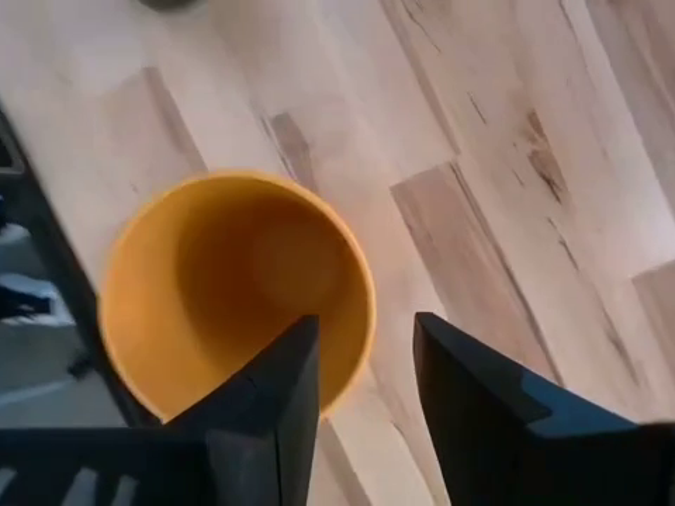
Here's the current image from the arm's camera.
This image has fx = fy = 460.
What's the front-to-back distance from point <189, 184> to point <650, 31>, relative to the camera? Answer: 10.7 centimetres.
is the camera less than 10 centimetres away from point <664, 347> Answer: Nope.
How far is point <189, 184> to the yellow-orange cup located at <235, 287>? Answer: 11.8 centimetres.
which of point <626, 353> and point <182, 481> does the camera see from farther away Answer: Point <626, 353>.
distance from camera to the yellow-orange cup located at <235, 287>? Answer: 25.0 centimetres.
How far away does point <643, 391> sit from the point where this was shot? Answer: 26.2 centimetres.
